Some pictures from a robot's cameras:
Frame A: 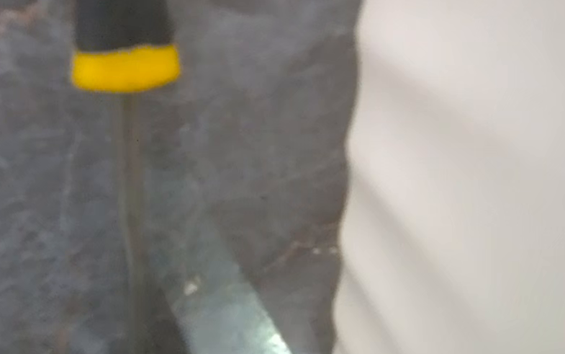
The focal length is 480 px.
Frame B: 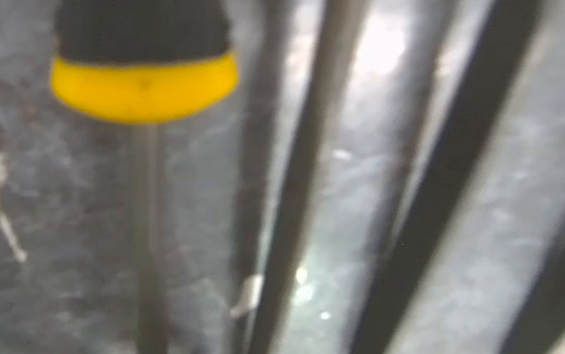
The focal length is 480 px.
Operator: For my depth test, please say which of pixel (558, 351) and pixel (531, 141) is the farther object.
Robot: Pixel (558, 351)
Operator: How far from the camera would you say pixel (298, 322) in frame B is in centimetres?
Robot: About 9.0 cm
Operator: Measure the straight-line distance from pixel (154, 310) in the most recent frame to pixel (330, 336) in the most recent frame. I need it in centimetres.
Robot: About 3.4 cm
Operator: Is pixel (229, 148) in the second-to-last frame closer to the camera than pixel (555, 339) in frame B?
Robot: Yes
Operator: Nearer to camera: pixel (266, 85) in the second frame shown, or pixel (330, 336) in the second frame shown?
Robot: Pixel (266, 85) in the second frame shown
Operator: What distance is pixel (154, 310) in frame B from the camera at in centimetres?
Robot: About 7.7 cm
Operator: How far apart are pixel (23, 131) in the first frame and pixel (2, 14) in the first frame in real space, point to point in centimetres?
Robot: About 1.5 cm
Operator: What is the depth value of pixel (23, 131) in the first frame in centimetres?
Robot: About 6.0 cm
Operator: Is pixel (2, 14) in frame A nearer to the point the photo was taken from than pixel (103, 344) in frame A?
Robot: Yes
